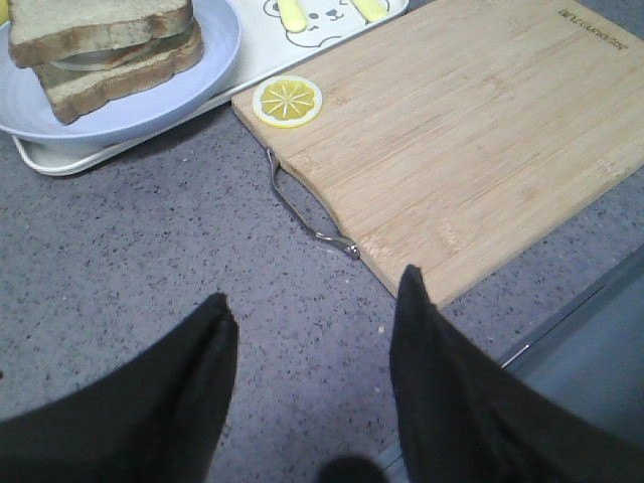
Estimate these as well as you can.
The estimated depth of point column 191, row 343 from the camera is 92 millimeters.
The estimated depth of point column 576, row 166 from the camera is 357 millimeters.
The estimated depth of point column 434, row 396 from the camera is 95 millimeters.
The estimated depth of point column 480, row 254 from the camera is 320 millimeters.
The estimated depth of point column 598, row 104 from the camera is 390 millimeters.
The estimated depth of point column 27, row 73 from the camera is 437 millimeters.
